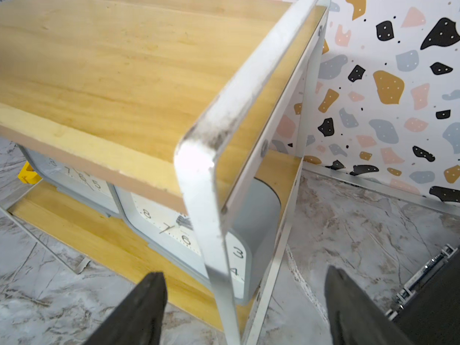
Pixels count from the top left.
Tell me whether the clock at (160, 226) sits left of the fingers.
yes
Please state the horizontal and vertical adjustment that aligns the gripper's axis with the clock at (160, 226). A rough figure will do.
0.08m left and 0.09m down
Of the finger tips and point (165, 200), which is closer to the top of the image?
point (165, 200)
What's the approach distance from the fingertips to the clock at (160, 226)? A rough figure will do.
0.12m
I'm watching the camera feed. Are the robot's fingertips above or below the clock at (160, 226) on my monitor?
below
